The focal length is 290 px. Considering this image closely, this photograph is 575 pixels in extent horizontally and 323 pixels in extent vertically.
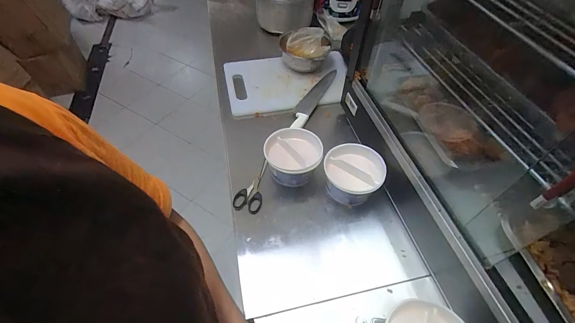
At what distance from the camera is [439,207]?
1.549ft

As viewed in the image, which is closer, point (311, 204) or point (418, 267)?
point (418, 267)

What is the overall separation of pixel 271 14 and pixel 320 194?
68.0cm

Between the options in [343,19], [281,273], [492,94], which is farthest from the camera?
[343,19]

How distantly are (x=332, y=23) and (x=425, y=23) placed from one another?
0.52 m

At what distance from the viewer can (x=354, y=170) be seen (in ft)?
2.01

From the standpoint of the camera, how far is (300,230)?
0.59m

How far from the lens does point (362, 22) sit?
3.321 feet

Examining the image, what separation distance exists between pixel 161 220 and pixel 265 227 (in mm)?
366

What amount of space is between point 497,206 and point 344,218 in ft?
0.88

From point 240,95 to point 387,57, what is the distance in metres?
0.42

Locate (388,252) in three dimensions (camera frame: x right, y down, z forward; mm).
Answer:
(198, 179, 561)

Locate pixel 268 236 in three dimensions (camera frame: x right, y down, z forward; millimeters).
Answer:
(-39, 153, 578)

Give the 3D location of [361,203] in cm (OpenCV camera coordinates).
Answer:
(16.0, 9.1, 62.0)

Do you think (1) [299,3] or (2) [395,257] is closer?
(2) [395,257]

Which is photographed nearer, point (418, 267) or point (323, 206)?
point (418, 267)

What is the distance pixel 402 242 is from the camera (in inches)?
22.49

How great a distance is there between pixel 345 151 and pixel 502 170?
0.28 meters

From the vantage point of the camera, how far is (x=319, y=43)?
33.90 inches

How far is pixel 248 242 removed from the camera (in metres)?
0.57

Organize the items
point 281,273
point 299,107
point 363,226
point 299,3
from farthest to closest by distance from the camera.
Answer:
point 299,3
point 299,107
point 363,226
point 281,273

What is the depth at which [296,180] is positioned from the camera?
2.128 ft

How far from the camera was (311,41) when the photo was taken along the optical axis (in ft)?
2.72
